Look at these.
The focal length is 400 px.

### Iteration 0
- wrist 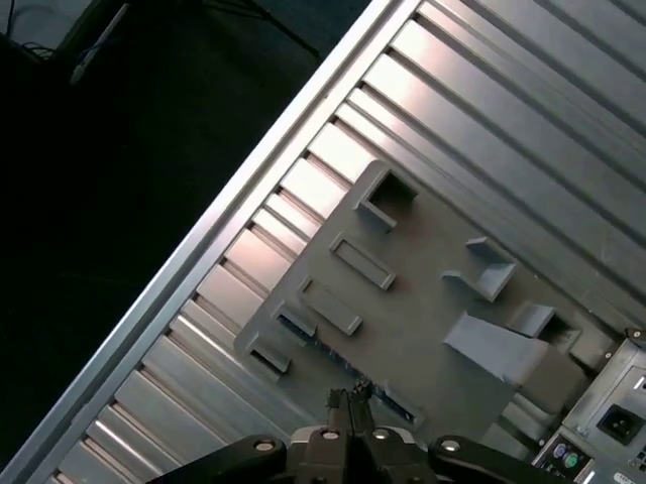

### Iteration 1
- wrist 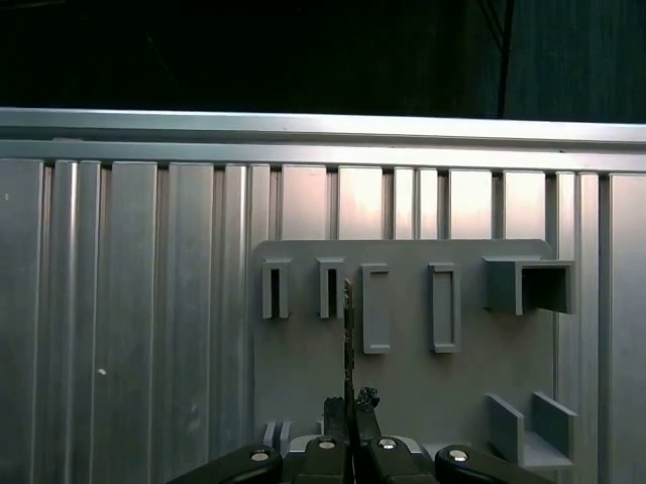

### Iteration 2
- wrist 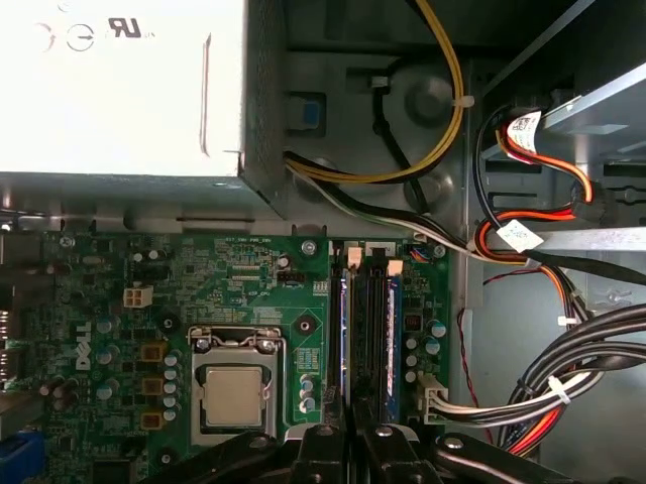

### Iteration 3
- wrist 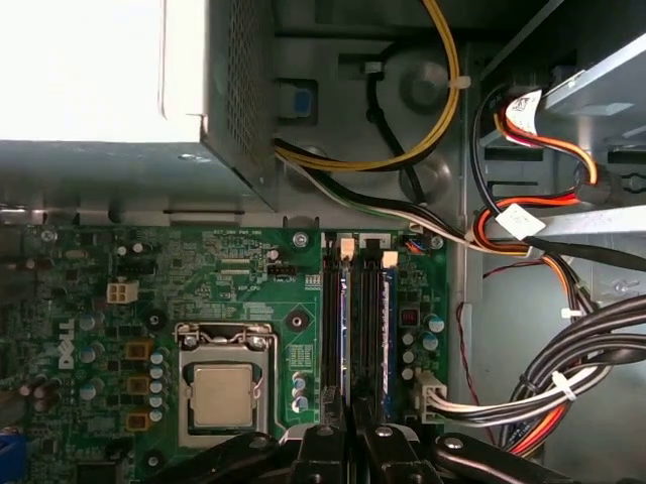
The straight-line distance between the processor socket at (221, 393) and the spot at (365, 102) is 0.176 m.
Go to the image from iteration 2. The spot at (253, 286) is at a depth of 0.221 m.
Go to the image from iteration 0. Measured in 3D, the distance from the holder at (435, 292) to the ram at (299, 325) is 0.119 m.
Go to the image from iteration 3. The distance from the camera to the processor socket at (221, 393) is 0.206 m.
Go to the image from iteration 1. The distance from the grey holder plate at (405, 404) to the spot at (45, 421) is 0.247 m.
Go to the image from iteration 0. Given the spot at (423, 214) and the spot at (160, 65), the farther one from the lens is the spot at (160, 65).
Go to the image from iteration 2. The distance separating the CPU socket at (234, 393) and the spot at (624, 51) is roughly 0.220 m.
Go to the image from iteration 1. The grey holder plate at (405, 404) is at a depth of 0.273 m.
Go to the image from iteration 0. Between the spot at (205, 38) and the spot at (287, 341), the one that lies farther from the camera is the spot at (205, 38).
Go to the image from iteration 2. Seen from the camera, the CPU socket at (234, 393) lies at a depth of 0.215 m.
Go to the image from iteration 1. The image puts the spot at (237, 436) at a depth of 0.275 m.
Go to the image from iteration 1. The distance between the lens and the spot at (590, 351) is 0.284 m.
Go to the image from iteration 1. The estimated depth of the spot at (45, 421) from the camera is 0.272 m.
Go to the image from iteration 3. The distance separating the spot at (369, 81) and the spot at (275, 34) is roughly 0.057 m.
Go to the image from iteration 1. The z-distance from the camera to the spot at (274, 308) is 0.257 m.
